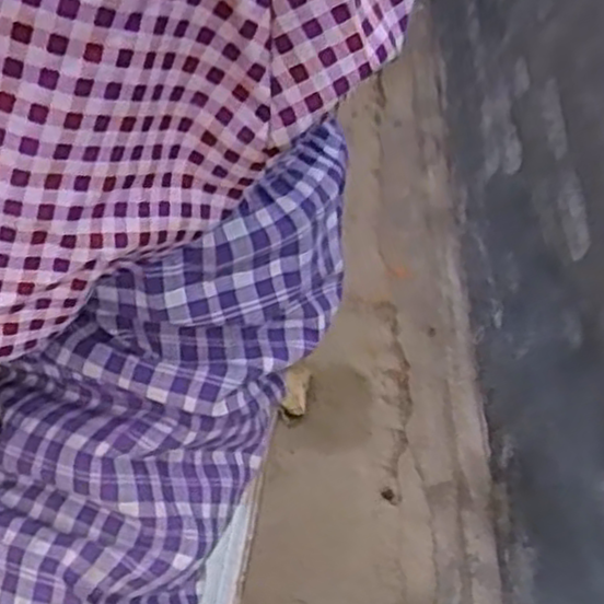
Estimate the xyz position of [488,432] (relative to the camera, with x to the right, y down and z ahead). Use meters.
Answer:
(0.357, 0.252, 1.545)

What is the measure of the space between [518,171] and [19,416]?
156.3 cm

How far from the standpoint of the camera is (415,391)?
1654 millimetres

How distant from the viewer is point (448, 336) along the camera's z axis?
1704 mm

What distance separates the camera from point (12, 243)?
200mm

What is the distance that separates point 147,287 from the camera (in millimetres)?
271

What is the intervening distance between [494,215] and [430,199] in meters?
0.239

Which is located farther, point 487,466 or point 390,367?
point 390,367

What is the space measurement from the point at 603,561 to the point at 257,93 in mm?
1165

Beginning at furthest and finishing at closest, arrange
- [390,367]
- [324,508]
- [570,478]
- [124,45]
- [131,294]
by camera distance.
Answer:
1. [390,367]
2. [324,508]
3. [570,478]
4. [131,294]
5. [124,45]

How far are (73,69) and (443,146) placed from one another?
191.8 centimetres

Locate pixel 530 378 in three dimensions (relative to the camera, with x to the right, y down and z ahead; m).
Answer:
(0.412, 0.139, 1.471)

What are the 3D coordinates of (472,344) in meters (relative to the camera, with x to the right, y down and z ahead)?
(0.350, 0.089, 1.676)

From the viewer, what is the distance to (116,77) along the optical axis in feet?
0.619

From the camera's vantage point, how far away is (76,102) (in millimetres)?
186

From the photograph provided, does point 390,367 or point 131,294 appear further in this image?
point 390,367

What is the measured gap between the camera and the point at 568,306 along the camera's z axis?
4.631ft

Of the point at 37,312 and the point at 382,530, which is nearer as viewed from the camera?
the point at 37,312

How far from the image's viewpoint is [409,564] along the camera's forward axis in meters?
1.446

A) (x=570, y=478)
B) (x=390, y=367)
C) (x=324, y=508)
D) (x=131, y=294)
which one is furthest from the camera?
(x=390, y=367)

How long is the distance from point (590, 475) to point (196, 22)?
1211mm

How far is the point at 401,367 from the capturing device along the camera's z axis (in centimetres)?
170.7

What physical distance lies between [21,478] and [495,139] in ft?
5.522
